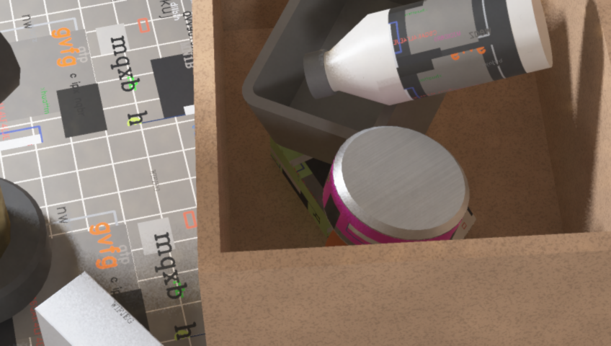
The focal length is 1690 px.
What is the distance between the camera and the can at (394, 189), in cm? Roughly 100.3 centimeters.
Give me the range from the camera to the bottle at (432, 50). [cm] Roughly 102.9 centimeters.
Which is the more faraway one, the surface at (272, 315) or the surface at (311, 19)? The surface at (311, 19).
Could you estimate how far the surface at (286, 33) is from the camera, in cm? Roughly 114.0 centimeters.
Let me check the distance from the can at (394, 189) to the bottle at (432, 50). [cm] Roughly 9.2 centimeters.
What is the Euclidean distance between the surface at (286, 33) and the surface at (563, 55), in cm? Roughly 19.1 centimeters.
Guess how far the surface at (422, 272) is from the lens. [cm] Roughly 93.0 centimeters.
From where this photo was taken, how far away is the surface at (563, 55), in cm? Roughly 115.5 centimeters.
